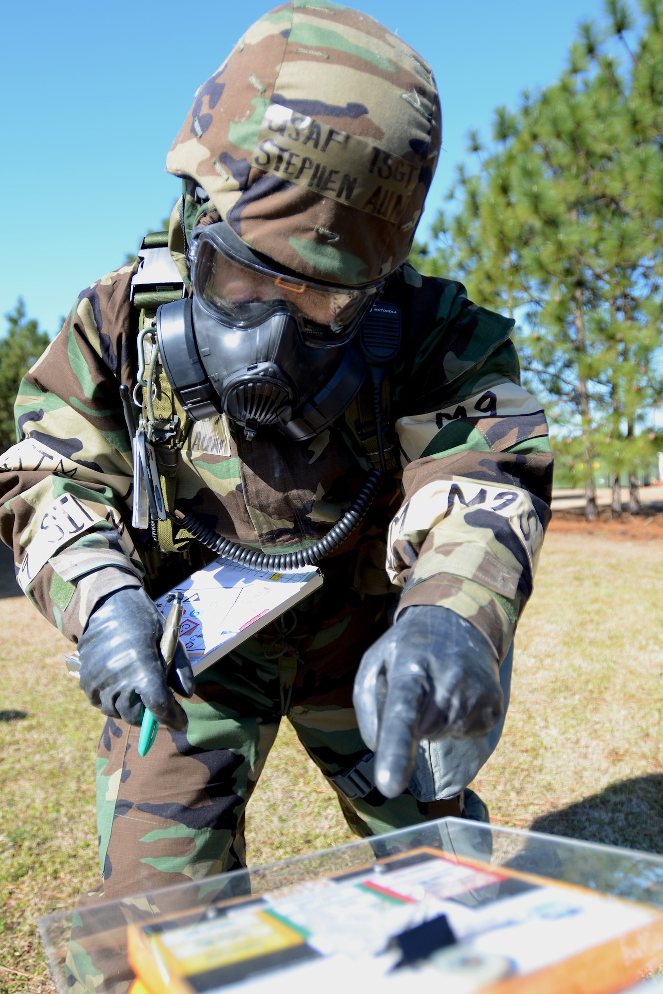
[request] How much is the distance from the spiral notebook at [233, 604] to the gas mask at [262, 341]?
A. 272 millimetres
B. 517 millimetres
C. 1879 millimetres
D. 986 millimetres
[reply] A
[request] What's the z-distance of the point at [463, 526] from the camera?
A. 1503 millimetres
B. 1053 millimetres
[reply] B
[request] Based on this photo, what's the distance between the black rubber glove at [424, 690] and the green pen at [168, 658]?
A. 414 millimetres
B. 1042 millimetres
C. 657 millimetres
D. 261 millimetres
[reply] D
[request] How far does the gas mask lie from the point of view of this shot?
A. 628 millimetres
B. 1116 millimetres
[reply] B
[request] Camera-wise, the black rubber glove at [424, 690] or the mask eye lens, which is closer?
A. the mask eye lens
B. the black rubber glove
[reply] B
